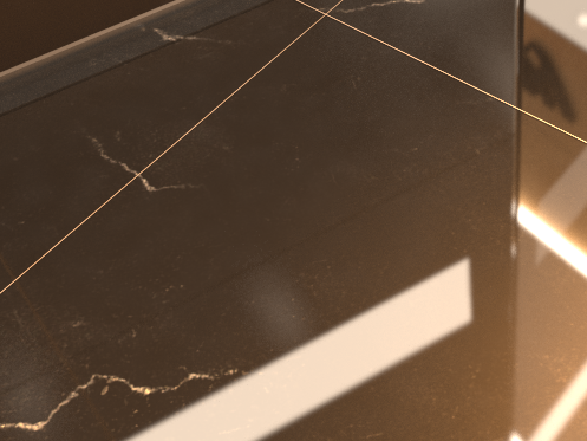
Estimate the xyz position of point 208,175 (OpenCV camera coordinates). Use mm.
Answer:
(-160, -86, 2010)

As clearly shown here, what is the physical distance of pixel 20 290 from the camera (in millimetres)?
1908

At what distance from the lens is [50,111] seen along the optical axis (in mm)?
2178

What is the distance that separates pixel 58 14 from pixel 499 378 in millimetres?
1154

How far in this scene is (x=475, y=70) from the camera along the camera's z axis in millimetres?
2077

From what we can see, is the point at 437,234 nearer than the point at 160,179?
Yes

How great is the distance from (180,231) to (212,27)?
0.55m

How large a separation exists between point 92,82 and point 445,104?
0.74 metres

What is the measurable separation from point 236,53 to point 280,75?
0.12 meters

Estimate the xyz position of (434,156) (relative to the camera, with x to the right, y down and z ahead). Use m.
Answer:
(0.26, -0.12, 1.96)

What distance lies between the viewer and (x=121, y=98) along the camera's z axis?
2.17 m

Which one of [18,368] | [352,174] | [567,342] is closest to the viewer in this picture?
[567,342]

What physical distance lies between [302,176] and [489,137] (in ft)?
1.19

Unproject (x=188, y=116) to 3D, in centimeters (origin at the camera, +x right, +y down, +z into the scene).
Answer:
(-21, -21, 211)

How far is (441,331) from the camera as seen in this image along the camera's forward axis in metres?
1.72

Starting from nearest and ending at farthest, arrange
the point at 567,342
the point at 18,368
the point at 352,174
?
the point at 567,342, the point at 18,368, the point at 352,174

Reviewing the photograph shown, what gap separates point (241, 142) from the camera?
80.7 inches

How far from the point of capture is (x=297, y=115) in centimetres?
207

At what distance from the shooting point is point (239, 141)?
6.73 ft

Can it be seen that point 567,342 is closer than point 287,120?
Yes

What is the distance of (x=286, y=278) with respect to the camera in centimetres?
184

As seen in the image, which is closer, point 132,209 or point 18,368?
point 18,368

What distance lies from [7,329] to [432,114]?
0.87 meters
